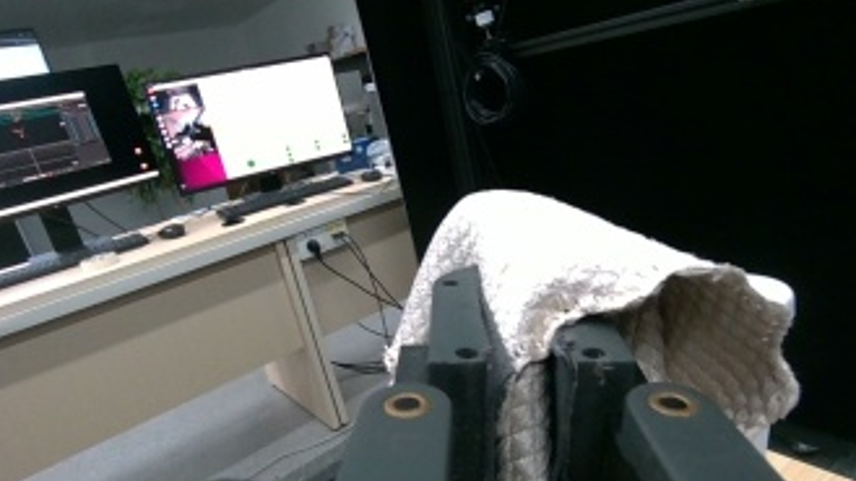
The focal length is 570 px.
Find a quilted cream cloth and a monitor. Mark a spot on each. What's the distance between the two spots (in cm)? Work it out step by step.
Quilted cream cloth: pixel (698, 318), depth ≈ 12.3 cm
Monitor: pixel (251, 120), depth ≈ 189.5 cm
Difference across the image ≈ 92.9 cm
Depth difference = 189.5 - 12.3 = 177.2 cm
Total distance = √(difference across the image² + depth difference²) = √(92.9² + 177.2²) = 200.1 cm
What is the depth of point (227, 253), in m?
1.545
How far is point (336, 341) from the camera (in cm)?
251.0
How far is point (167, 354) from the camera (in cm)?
151.9
